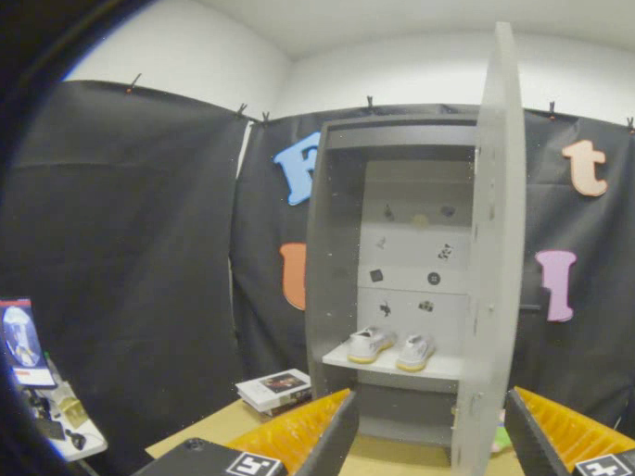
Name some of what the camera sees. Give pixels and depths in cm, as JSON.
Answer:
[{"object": "shoe cabinet", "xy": [347, 245], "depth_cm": 82.2}, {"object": "book", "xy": [275, 390], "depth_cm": 85.5}, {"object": "shelf", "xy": [386, 364], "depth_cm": 61.7}]

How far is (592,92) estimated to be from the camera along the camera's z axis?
3.089ft

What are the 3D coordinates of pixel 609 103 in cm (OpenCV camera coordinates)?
(135.6, -95.4, 88.7)

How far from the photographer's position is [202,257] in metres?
1.256

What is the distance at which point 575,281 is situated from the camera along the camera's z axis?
2.588ft

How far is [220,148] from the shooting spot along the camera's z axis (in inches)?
51.45

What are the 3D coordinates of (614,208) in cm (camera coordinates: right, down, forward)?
(105.9, -19.2, 72.8)

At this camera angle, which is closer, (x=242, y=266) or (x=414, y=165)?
(x=414, y=165)

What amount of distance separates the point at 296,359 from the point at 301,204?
736 millimetres

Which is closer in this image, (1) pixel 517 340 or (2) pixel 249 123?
(1) pixel 517 340

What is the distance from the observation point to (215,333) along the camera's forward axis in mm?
1261

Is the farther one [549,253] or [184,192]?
[184,192]

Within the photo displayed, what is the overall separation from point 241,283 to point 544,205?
50.89 inches

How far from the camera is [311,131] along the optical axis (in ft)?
4.296

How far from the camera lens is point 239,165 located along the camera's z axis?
1412 millimetres

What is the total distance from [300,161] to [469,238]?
2.737 feet

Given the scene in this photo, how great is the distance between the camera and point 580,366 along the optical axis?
0.730 meters

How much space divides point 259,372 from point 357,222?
0.948m
